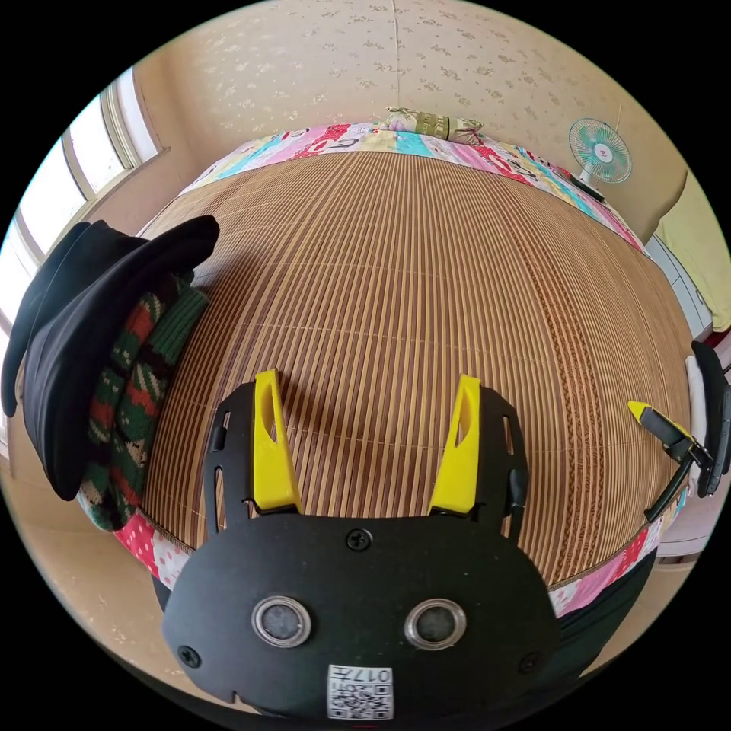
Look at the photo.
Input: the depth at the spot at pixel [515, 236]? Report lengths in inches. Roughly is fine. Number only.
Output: 11
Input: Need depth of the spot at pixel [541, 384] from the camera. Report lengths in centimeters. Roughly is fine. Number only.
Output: 18
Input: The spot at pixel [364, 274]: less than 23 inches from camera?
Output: Yes.
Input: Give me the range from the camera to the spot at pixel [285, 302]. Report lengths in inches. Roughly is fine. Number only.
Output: 9
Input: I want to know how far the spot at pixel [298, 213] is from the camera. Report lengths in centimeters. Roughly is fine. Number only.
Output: 31
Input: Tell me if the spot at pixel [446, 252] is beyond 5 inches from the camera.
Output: Yes.
